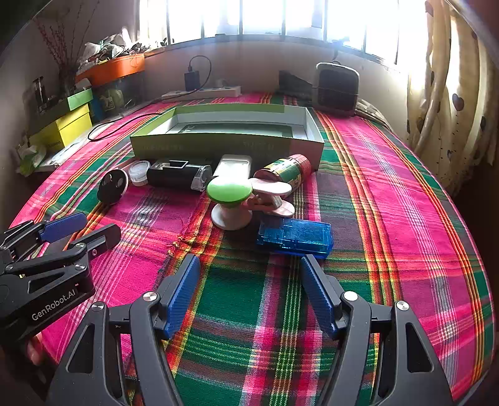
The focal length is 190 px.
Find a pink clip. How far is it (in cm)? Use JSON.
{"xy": [271, 197], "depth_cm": 13.9}
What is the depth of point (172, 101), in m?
0.51
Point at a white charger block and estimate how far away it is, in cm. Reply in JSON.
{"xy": [234, 165], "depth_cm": 17.8}
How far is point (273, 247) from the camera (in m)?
0.13
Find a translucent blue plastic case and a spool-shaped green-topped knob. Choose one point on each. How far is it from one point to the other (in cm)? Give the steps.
Translucent blue plastic case: pixel (295, 236), depth ≈ 12.6 cm
Spool-shaped green-topped knob: pixel (230, 200), depth ≈ 12.8 cm
Gap across the image ≈ 5.0 cm
Depth gap = 12.8 - 12.6 = 0.2 cm
Straight-line distance = √(gap across the image² + depth gap²) = √(5.0² + 0.2²) = 5.0 cm
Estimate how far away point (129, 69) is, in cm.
43.2
